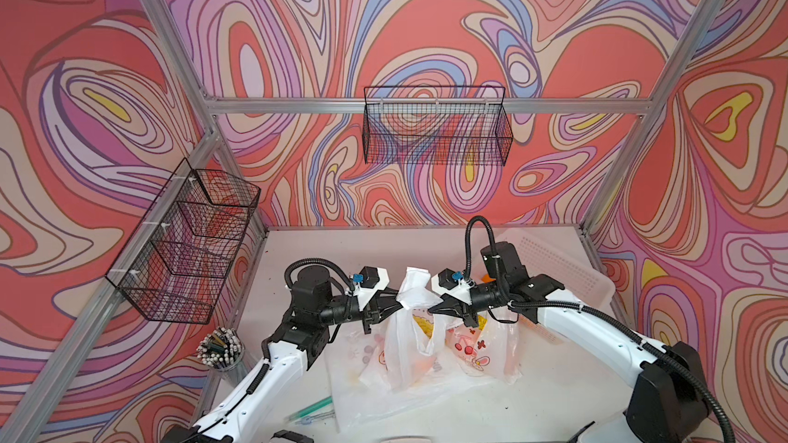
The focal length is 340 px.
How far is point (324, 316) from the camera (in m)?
0.65
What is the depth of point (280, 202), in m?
1.18
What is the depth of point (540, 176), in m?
1.12
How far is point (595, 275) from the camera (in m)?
0.97
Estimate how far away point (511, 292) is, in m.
0.62
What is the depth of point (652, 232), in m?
0.93
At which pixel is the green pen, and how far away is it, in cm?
(324, 407), 83.4 cm
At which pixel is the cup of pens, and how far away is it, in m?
(217, 349), 0.768 m
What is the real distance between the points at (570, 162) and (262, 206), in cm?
103.3
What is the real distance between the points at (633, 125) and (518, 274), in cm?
67.9
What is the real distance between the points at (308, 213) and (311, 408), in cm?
67.4
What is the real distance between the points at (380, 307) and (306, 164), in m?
0.63
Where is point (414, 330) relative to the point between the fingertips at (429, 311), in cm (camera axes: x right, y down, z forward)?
-3.3, 4.1, -0.8
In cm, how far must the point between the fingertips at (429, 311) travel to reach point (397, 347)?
10.6
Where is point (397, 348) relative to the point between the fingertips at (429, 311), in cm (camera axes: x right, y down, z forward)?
-6.9, 8.1, 0.0
